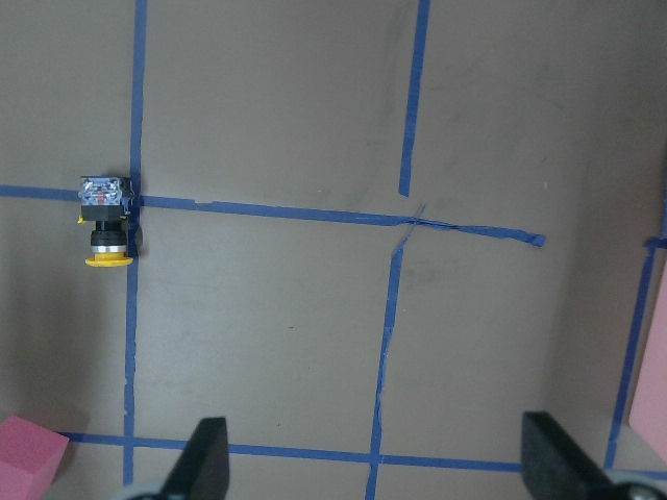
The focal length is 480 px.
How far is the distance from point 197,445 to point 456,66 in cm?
39.1

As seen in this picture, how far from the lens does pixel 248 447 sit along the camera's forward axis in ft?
1.558

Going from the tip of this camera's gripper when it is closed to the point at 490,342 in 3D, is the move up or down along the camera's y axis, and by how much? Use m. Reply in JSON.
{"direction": "down", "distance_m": 0.028}

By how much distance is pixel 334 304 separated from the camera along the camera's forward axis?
17.88 inches

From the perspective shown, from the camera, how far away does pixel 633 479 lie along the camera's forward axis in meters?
0.482

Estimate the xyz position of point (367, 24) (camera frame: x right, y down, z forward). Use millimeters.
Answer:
(28, -196, 417)

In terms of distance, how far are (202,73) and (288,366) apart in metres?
0.278

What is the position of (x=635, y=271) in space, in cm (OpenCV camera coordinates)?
(28.1, 1.8, 45.2)

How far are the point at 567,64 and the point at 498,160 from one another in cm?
10.1

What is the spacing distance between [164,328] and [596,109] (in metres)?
0.442

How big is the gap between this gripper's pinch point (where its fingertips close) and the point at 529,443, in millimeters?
49

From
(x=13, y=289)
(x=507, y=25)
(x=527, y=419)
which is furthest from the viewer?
(x=13, y=289)

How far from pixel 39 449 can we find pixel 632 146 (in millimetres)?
609

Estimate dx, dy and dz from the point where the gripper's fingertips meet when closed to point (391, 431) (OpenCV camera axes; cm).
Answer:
(4.3, 11.9, 31.2)

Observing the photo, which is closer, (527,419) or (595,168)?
(527,419)

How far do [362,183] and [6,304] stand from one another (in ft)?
1.155

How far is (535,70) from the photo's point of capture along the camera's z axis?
423 mm

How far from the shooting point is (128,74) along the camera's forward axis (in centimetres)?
42.2

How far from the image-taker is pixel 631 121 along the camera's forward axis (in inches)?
16.96

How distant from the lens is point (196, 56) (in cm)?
42.0

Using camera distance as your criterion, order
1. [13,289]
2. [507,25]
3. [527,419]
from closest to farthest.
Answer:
[527,419] → [507,25] → [13,289]

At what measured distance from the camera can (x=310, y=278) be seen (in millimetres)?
450

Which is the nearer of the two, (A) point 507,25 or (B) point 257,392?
(A) point 507,25

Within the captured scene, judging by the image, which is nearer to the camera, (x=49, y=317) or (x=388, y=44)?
(x=388, y=44)

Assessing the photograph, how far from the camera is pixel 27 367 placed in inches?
18.20

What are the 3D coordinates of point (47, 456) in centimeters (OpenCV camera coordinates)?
(-26.4, 18.9, 44.1)

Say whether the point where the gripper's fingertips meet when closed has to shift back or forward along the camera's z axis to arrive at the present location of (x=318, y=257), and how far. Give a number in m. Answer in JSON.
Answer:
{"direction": "forward", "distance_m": 0.287}
